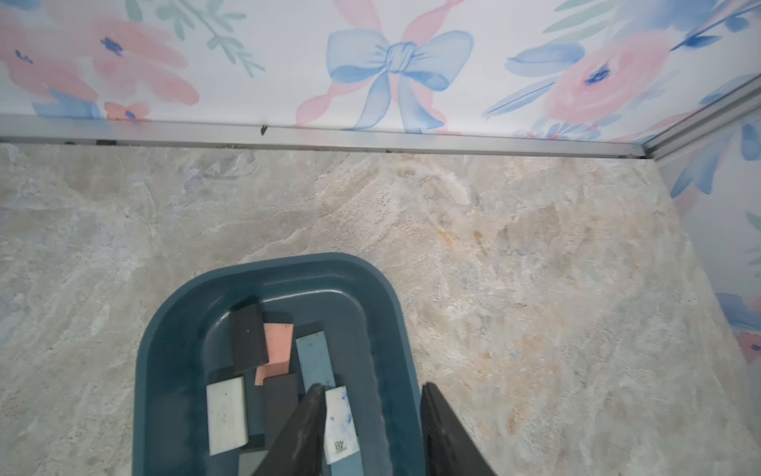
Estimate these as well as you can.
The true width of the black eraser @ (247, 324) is 2.7 centimeters.
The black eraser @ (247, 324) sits 21.3 centimeters from the camera.
